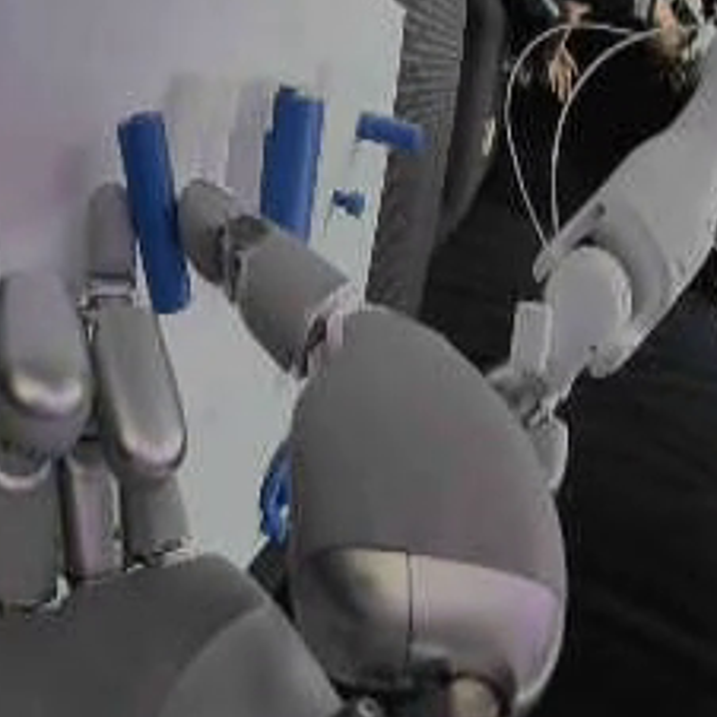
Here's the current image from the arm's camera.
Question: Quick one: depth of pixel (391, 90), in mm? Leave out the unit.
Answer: 332

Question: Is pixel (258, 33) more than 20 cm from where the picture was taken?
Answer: No.

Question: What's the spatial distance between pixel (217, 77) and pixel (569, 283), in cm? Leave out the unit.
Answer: 32.8

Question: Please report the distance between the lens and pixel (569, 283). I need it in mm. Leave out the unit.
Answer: 366

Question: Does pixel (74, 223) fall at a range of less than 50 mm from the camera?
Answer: No.

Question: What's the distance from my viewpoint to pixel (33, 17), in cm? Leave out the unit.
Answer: 7.2

